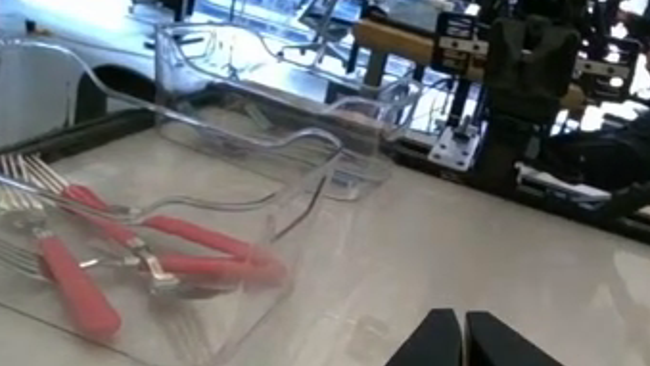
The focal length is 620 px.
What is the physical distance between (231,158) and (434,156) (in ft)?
0.836

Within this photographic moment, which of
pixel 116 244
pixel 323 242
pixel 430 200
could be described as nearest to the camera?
pixel 116 244

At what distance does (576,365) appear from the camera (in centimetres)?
43.4

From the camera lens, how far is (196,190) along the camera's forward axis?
1.943 ft

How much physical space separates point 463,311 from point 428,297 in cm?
3.0

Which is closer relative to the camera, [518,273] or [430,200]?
[518,273]

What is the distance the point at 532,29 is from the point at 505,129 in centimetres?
14.6

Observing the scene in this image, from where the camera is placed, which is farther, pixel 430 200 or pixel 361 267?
pixel 430 200

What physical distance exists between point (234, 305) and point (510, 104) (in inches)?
14.29

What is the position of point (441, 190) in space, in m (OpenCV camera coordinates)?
(0.144, 0.010, 0.751)

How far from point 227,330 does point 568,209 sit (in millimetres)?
495

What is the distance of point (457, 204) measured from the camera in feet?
2.361

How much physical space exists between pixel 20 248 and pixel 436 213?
1.308 ft

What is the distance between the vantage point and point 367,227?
0.598 m

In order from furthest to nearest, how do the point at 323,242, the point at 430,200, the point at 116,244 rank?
1. the point at 430,200
2. the point at 323,242
3. the point at 116,244

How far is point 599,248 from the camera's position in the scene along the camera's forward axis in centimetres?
68.1

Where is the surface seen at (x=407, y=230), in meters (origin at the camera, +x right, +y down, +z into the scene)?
(0.083, 0.048, 0.613)

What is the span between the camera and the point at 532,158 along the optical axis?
2.412ft

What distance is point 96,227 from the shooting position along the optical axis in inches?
16.87

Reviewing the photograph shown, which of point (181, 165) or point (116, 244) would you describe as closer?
point (116, 244)

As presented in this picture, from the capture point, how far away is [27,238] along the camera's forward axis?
44.2 cm

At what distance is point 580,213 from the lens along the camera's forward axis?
732mm

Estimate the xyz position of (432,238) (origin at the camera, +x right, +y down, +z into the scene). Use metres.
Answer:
(0.107, 0.055, 0.604)
